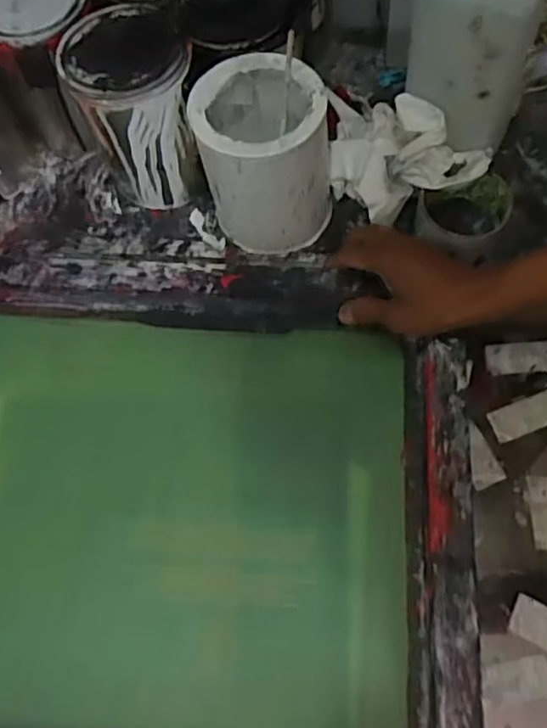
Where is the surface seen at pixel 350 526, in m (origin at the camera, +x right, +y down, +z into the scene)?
(0.060, 0.121, 0.527)

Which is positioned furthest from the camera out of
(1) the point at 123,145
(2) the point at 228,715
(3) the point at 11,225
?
(3) the point at 11,225

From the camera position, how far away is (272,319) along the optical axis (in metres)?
0.599

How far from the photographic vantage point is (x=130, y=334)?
59.0cm

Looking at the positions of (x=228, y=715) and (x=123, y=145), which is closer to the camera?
(x=228, y=715)

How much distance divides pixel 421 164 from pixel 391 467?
0.890 feet

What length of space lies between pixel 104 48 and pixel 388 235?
279 millimetres

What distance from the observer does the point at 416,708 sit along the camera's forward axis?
1.577ft

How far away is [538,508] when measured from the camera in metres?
0.519

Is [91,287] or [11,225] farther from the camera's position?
[11,225]

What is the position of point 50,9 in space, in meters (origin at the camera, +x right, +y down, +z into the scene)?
(-0.192, -0.308, 0.568)

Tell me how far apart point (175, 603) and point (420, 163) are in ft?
1.367

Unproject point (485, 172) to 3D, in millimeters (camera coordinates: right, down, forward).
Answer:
(193, -175, 586)

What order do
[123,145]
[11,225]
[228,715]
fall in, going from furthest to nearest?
[11,225], [123,145], [228,715]

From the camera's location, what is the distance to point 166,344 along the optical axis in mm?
586

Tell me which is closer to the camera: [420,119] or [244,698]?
[244,698]

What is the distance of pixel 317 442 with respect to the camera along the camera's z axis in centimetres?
55.5

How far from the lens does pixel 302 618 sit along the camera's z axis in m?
0.507

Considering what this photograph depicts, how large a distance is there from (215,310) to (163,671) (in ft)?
0.919

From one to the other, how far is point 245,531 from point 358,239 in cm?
24.7

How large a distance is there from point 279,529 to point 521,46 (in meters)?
0.425

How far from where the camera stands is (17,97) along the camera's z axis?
0.604 meters

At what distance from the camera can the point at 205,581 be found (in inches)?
20.65
